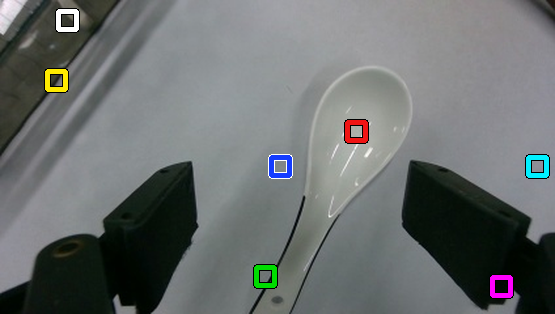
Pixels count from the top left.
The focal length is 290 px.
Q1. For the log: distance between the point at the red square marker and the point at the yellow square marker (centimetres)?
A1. 15.2 cm

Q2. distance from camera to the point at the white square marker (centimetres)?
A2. 12.8 cm

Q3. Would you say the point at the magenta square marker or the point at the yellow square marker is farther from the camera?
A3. The point at the yellow square marker

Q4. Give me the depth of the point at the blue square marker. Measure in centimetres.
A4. 14.4 cm

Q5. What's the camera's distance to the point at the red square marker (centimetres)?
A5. 13.4 cm

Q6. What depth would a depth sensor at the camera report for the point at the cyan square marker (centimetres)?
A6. 14.4 cm

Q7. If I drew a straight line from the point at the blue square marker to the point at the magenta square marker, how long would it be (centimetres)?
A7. 9.7 cm

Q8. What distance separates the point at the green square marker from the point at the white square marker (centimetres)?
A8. 15.2 cm

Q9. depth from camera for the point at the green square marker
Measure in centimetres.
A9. 14.1 cm

